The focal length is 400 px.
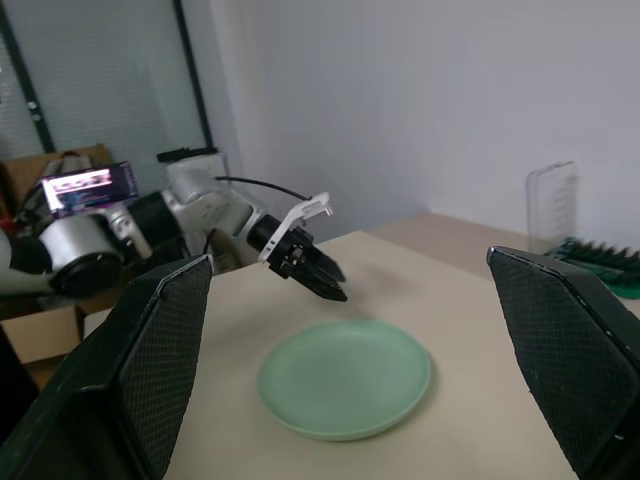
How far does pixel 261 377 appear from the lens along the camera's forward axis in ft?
1.483

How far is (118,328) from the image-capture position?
0.064 meters

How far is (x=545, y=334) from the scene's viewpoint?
77mm

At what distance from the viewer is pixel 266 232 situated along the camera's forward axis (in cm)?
53.2

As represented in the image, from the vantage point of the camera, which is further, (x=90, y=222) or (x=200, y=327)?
(x=90, y=222)

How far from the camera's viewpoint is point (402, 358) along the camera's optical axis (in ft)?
1.511

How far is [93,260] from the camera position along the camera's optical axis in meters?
0.421

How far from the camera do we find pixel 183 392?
77 millimetres

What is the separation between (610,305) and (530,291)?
1.7cm

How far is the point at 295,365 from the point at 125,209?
0.277 m

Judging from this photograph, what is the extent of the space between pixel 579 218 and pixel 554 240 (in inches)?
2.17

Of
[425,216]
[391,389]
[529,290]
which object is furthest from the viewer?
[425,216]

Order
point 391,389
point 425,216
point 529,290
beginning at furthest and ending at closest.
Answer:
point 425,216
point 391,389
point 529,290

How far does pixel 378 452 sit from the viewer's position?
0.351 m

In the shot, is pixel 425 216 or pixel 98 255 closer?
pixel 98 255

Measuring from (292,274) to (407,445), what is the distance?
256 millimetres

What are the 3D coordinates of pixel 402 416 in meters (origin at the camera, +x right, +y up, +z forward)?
(0.084, -0.169, 0.372)

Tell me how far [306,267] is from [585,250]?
44.7 cm

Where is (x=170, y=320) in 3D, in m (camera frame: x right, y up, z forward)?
(-0.026, -0.015, 0.073)

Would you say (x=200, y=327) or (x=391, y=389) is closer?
(x=200, y=327)

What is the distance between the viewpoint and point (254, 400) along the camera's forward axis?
441 millimetres

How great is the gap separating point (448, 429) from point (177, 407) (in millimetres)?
354

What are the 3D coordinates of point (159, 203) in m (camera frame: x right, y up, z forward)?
(-0.185, 0.042, 0.473)
